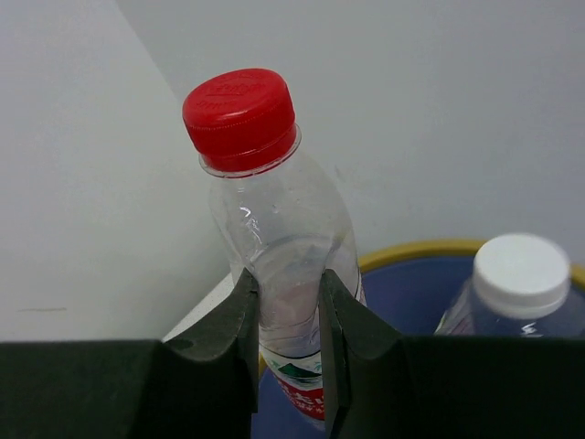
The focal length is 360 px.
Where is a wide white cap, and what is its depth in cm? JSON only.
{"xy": [521, 269], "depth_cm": 16.8}
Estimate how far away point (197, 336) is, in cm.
7.9
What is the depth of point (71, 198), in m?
0.639
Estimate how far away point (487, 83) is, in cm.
29.1
